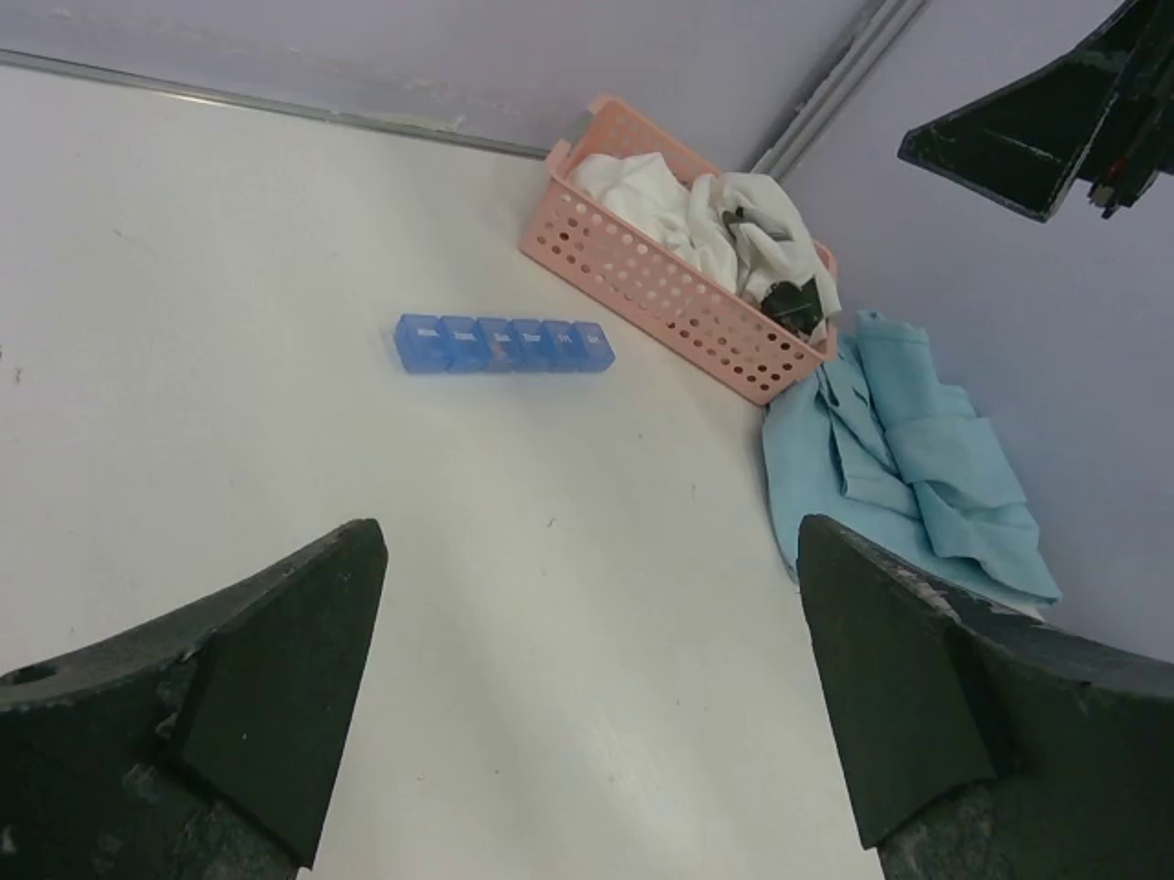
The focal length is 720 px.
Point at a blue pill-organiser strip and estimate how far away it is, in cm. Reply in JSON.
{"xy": [446, 343], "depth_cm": 48.0}
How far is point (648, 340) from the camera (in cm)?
64.2
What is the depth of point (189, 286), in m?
0.432
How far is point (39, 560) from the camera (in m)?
0.312
